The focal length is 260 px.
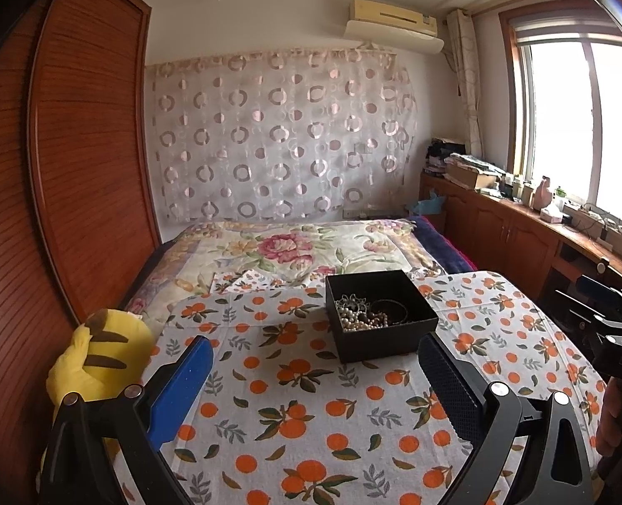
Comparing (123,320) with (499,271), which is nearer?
(123,320)

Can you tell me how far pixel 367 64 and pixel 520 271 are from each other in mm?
1958

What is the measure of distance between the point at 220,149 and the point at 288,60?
0.936 metres

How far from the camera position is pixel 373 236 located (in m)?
1.337

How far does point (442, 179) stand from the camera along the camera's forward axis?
190.2 centimetres

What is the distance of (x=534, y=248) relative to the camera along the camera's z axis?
3.377ft

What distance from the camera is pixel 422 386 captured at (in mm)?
256

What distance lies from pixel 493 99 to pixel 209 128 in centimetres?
239.2

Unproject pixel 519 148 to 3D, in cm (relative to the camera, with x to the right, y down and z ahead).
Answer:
(163.4, -85.0, 140.2)

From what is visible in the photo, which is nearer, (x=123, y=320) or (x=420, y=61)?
(x=123, y=320)

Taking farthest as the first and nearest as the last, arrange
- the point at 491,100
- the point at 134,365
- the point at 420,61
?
the point at 420,61
the point at 491,100
the point at 134,365

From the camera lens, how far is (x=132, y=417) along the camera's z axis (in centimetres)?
4.7

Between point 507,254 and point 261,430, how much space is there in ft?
5.408

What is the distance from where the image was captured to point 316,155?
204.4 cm

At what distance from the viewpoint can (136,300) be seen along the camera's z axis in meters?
0.744

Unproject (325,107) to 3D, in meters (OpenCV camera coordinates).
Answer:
(0.110, -1.193, 1.867)

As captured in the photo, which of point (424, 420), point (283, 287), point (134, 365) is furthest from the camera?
point (283, 287)

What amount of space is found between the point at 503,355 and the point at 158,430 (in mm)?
407

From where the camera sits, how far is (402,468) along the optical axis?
0.167 meters

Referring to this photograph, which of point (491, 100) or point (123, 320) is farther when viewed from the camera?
point (491, 100)

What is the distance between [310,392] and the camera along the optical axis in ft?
0.862

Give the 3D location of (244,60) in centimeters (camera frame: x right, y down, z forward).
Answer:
(-54.7, -156.9, 160.6)

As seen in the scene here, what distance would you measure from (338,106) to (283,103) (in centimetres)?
44.6
